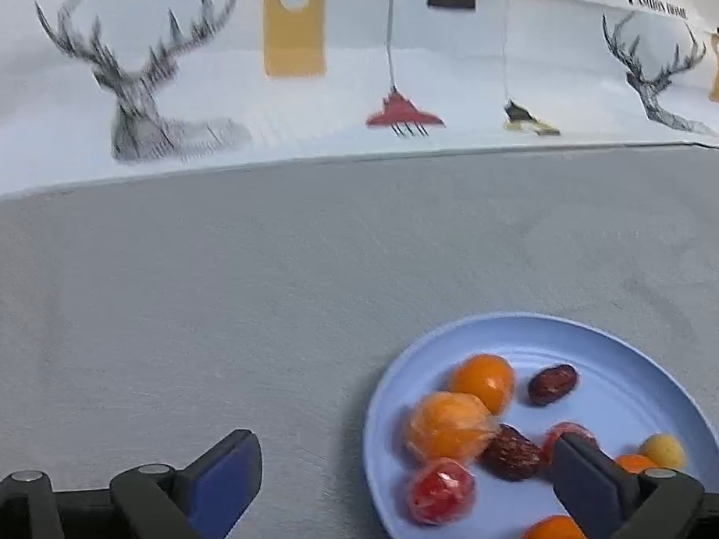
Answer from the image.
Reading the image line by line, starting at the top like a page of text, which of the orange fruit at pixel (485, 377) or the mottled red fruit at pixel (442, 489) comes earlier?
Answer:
the orange fruit
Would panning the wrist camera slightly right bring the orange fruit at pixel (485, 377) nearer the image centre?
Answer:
yes
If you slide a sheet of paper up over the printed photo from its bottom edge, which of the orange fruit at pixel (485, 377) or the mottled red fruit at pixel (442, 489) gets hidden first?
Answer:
the mottled red fruit
